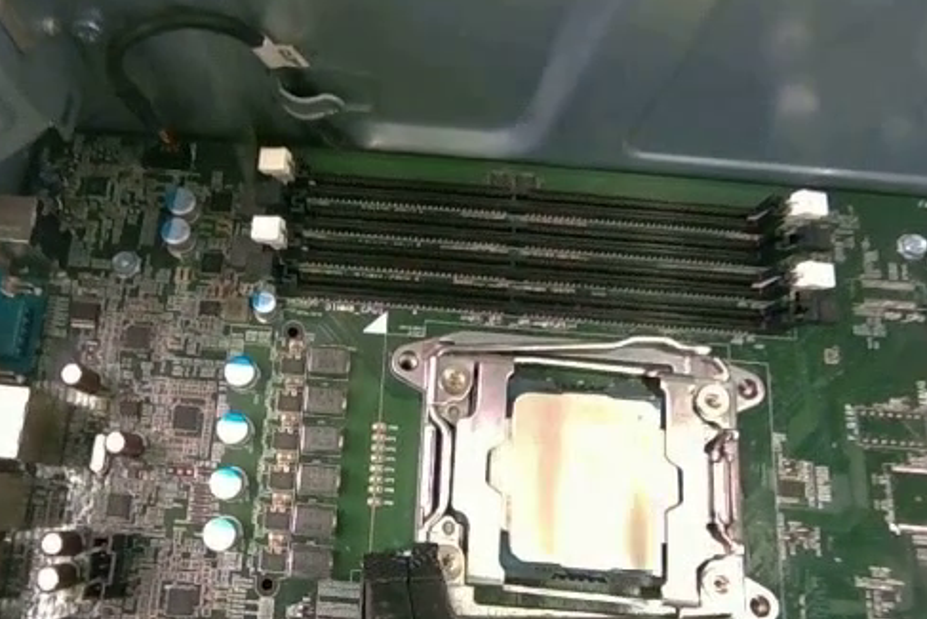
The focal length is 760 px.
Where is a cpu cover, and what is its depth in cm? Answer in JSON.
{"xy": [463, 452], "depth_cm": 19.6}
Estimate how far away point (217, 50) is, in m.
0.183
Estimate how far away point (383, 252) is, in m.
0.215
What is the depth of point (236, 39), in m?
0.179
